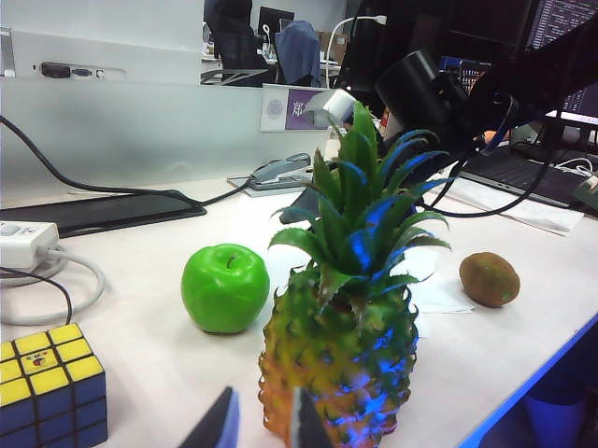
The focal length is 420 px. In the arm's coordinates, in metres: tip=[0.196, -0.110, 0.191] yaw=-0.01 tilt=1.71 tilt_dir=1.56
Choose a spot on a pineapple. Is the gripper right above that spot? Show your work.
Pineapple: pixel (341, 331)
Going straight down, the gripper lands: below the picture
Offset right in the picture: about 0.033 m
Offset up in the picture: about 0.126 m
Picture right, in the arm's axes = (cos(yaw), sin(yaw)) = (cos(-0.01), sin(-0.01)) = (1.000, -0.010)
Picture up, in the arm's axes = (-sin(yaw), cos(yaw)) = (0.010, 1.000)
Move = offset right * picture right + offset up * picture up = 0.033 * (1.000, -0.010) + 0.126 * (0.010, 1.000) = (0.034, 0.126) m
Target = tip + move = (0.196, -0.110) + (0.034, 0.126) = (0.230, 0.016) m
Distance to move = sqrt(0.034^2 + 0.126^2) = 0.131 m
Lined up (within 0.02 m)? 0.131 >= 0.02, so no
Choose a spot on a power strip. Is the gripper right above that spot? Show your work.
Power strip: pixel (25, 242)
Going straight down, the gripper lands: below the picture
Offset right in the picture: about -0.254 m
Offset up in the picture: about 0.300 m
Picture right, in the arm's axes = (cos(yaw), sin(yaw)) = (cos(-0.01), sin(-0.01)) = (1.000, -0.010)
Picture up, in the arm's axes = (-sin(yaw), cos(yaw)) = (0.010, 1.000)
Move = offset right * picture right + offset up * picture up = -0.254 * (1.000, -0.010) + 0.300 * (0.010, 1.000) = (-0.251, 0.303) m
Target = tip + move = (0.196, -0.110) + (-0.251, 0.303) = (-0.055, 0.193) m
Distance to move = sqrt((-0.251)^2 + 0.303^2) = 0.393 m
Lined up (within 0.02 m)? 0.393 >= 0.02, so no
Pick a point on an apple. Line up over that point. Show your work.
Apple: pixel (225, 282)
Going straight down, the gripper lands: below the picture
Offset right in the picture: about -0.053 m
Offset up in the picture: about 0.242 m
Picture right, in the arm's axes = (cos(yaw), sin(yaw)) = (cos(-0.01), sin(-0.01)) = (1.000, -0.010)
Picture up, in the arm's axes = (-sin(yaw), cos(yaw)) = (0.010, 1.000)
Move = offset right * picture right + offset up * picture up = -0.053 * (1.000, -0.010) + 0.242 * (0.010, 1.000) = (-0.051, 0.243) m
Target = tip + move = (0.196, -0.110) + (-0.051, 0.243) = (0.145, 0.133) m
Distance to move = sqrt((-0.051)^2 + 0.243^2) = 0.248 m
Lined up already (within 0.02 m)? 0.248 >= 0.02, so no
